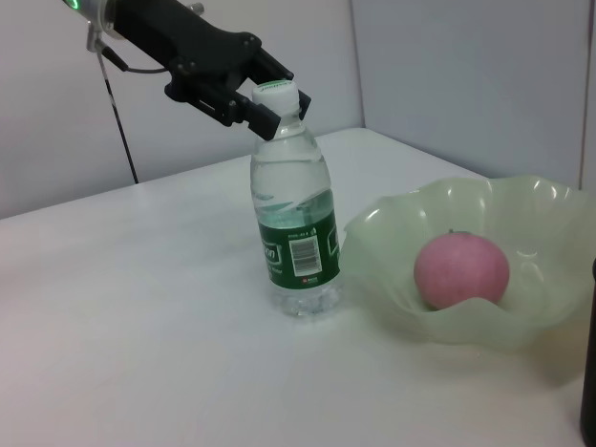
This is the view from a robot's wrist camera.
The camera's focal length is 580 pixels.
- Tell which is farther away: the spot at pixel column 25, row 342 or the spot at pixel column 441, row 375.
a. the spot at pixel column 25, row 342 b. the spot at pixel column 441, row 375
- a
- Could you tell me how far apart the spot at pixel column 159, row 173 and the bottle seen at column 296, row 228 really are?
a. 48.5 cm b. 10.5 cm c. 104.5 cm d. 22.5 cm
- a
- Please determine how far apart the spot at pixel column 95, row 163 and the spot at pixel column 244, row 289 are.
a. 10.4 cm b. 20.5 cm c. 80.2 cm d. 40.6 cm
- d
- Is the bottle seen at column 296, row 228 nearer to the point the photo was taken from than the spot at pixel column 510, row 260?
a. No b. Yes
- b
